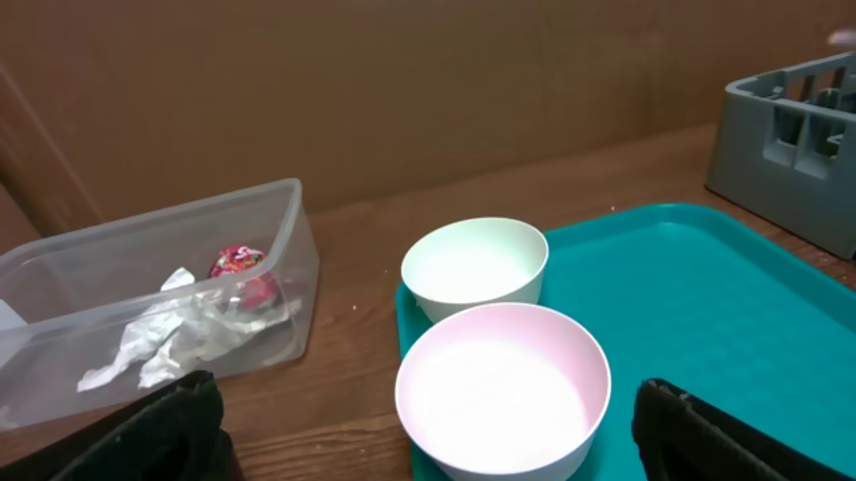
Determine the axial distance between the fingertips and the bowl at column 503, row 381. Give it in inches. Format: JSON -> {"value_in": 5.6}
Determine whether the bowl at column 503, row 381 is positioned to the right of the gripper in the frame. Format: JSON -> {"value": true}
